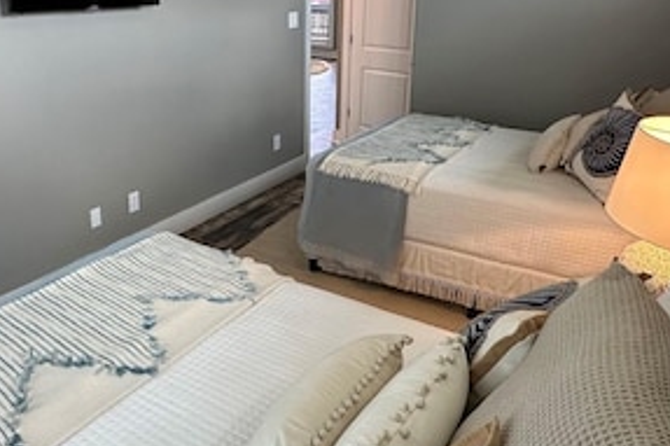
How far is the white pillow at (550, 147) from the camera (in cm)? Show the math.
Edges: (565, 116), (542, 171)
Physical span ≈ 29.8 cm
Span in the image = √((565 - 542)² + (171 - 116)²) = 60 px
Focal length ≈ 600 px
Depth = focal length · physical span / span in the image = 600 · 29.8 / 60 = 298.0 cm
